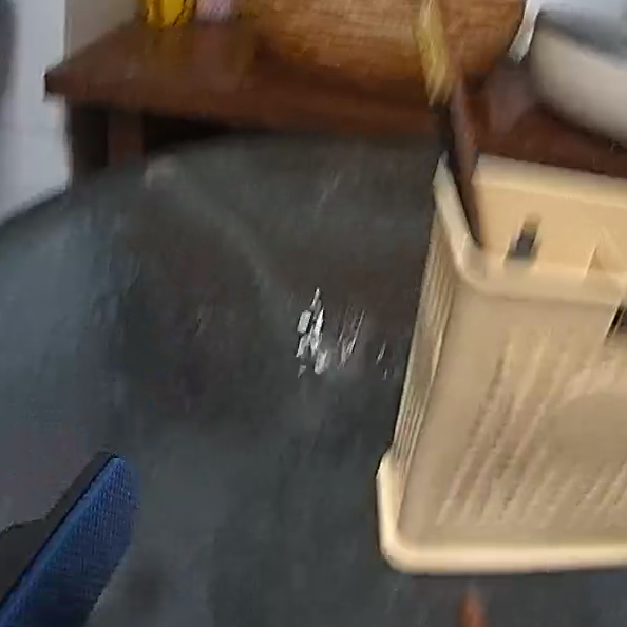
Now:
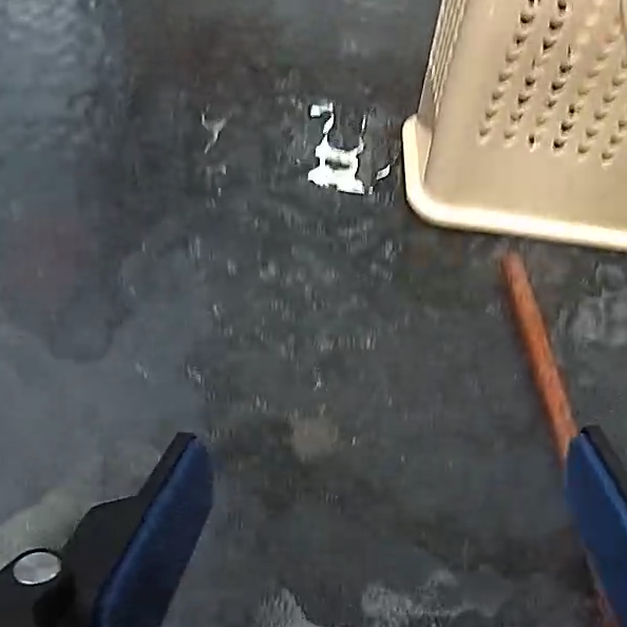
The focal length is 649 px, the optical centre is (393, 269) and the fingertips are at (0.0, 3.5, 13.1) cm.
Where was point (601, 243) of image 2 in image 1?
[547, 566]
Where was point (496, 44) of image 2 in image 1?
[446, 459]
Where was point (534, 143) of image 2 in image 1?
[485, 510]
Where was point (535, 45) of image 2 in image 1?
[480, 456]
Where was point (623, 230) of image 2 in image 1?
[567, 550]
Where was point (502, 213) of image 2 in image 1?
[463, 556]
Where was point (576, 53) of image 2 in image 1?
[516, 455]
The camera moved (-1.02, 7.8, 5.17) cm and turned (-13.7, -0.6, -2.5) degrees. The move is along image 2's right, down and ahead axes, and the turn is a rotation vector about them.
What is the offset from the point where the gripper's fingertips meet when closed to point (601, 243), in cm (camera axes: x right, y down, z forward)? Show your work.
In image 1: (547, 566)
Lens distortion: too large to triangulate
Depth ≈ 23.6 cm
Right of the camera ≈ 7.8 cm
Down from the camera ≈ -1.0 cm
From the fingertips = (right, down, depth) - fingertips = (7.8, -1.0, 23.6) - (0.0, 3.5, 13.1) = (7.8, -4.5, 10.5) cm
Between the fingers? no
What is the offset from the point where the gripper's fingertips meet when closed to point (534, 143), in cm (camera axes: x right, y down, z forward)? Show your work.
In image 1: (485, 510)
Lens distortion: too large to triangulate
Depth ≈ 20.7 cm
Right of the camera = (x - centre x) × depth / focal length = (534 - 393) × 20.7 / 649 = 4.5 cm
Down from the camera = (y - centre y) × depth / focal length = (143 - 269) × 20.7 / 649 = -4.0 cm
From the fingertips = (right, down, depth) - fingertips = (4.5, -4.0, 20.7) - (0.0, 3.5, 13.1) = (4.5, -7.5, 7.6) cm
Between the fingers? no
